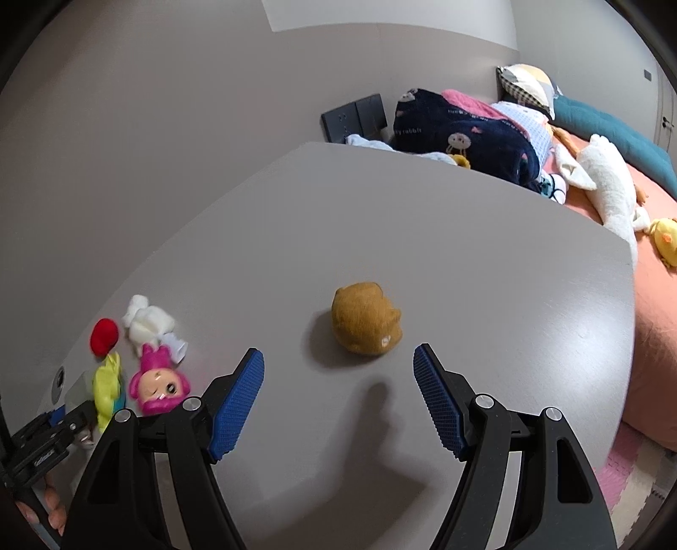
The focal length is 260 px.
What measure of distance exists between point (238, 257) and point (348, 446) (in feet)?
0.640

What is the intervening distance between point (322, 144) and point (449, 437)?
1.401ft

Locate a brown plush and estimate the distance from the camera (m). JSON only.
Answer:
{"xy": [366, 320], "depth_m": 0.135}

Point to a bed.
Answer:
[652,339]

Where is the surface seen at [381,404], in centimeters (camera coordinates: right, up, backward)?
(2.4, -6.5, -13.0)

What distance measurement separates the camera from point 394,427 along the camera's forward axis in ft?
0.394

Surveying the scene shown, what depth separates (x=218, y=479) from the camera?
114 millimetres

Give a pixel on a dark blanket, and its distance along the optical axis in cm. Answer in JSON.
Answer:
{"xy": [457, 127], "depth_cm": 37.7}

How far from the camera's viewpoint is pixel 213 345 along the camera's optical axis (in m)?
0.180

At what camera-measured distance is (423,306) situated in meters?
0.162

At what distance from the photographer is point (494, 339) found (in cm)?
13.5

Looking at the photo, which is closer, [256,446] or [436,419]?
[436,419]

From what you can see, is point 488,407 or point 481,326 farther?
point 481,326

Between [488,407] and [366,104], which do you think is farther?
[366,104]

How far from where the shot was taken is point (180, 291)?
0.232m

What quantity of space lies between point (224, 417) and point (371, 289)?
103 millimetres

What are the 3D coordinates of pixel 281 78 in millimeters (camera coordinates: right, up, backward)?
(-91, 329, -311)

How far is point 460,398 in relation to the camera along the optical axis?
0.252ft

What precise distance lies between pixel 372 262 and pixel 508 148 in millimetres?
364

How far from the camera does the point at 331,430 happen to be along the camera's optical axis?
12.6 centimetres
